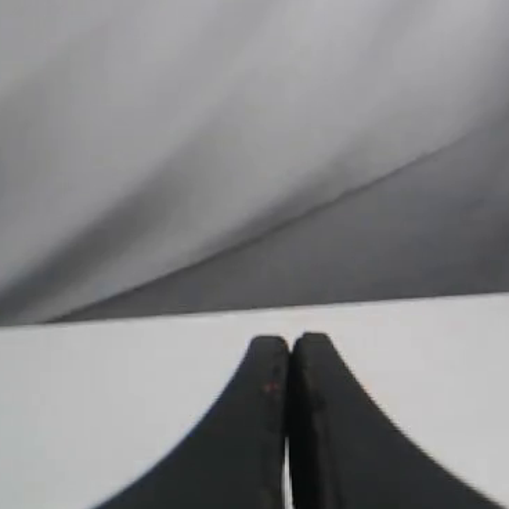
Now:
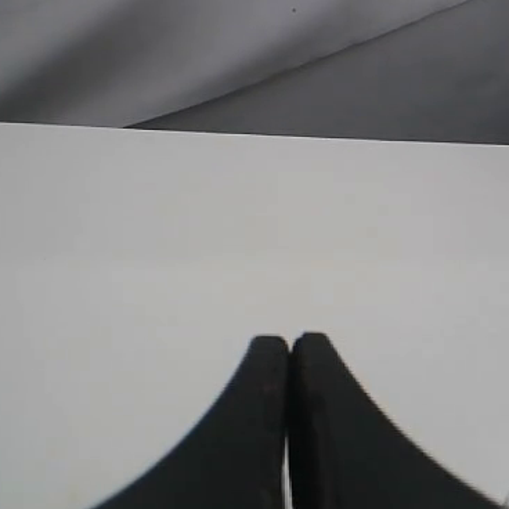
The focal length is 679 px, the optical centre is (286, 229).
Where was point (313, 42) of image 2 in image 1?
[310, 194]
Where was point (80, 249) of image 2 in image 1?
[109, 481]
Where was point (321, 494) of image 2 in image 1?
on the gripper
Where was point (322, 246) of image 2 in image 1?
hidden
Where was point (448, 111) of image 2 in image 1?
[443, 238]
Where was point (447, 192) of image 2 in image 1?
[441, 369]
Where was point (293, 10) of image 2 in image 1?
[289, 170]
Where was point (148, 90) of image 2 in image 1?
[161, 252]
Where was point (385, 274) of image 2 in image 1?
hidden
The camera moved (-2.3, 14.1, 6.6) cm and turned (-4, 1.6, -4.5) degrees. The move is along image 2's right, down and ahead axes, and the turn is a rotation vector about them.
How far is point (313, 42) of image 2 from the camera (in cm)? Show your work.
Match in image 1: (310, 194)
Lens distortion: small
With the camera's turn undone = (310, 194) rotated by (4, -1.6, 4.5) degrees = (296, 148)
Parallax in y = 148 - 42 = 106 px
Pixels from centre = 148 - 229 = -81 px
Depth = (focal length * move down - pixels from centre * move ahead) / parallax = (679 * 14.1 - (-81) * 6.6) / 106 = (9573.9 - (-534.6)) / 106 = 10108.5 / 106 = 95.4 cm
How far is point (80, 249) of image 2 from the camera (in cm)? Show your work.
Match in image 1: (109, 481)
Lens distortion: small
With the camera's turn undone = (109, 481) rotated by (4, -1.6, 4.5) degrees = (76, 415)
Parallax in y = 415 - 249 = 166 px
Pixels from centre = 415 - 229 = 186 px
Depth = (focal length * move down - pixels from centre * move ahead) / parallax = (679 * 14.1 - 186 * 6.6) / 166 = (9573.9 - 1227.6) / 166 = 8346.3 / 166 = 50.3 cm
